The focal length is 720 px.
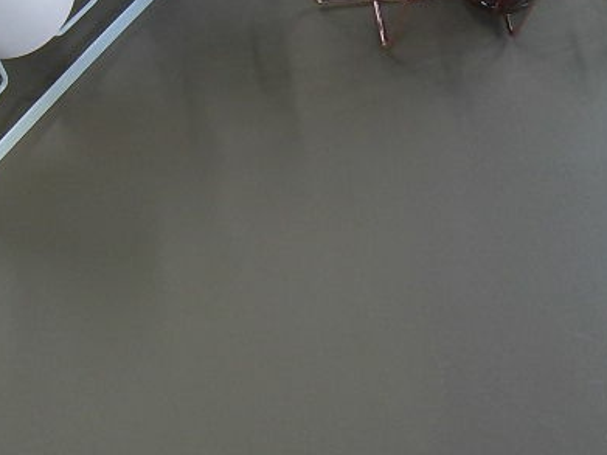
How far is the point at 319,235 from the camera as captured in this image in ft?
1.458

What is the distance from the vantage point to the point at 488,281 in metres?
0.439

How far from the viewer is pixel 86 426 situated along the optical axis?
400 millimetres

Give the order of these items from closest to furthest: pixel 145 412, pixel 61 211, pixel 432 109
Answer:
pixel 145 412
pixel 61 211
pixel 432 109

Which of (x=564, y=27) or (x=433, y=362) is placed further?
(x=564, y=27)

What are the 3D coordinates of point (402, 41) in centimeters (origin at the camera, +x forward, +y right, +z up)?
(49.3, 6.6, 12.5)

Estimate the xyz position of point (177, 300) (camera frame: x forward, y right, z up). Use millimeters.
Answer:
(427, -75, -44)

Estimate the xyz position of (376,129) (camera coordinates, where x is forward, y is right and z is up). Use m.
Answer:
(0.470, 0.047, 0.063)

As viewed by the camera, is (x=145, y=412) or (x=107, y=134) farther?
(x=107, y=134)

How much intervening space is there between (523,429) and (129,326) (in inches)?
9.25

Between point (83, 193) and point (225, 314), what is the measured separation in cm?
11.9

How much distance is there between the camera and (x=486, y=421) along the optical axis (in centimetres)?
41.1

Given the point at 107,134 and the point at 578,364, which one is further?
the point at 107,134

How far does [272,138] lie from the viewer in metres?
0.465

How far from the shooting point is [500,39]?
0.497 metres

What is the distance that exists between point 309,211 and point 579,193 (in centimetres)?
17.1

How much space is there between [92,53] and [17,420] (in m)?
0.236

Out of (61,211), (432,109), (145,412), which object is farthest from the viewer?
(432,109)

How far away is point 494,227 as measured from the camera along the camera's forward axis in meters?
0.451

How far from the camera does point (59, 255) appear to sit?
1.420 feet

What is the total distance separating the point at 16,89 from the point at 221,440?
0.258m

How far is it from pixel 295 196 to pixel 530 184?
0.486 ft

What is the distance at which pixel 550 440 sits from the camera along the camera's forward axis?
1.344 ft
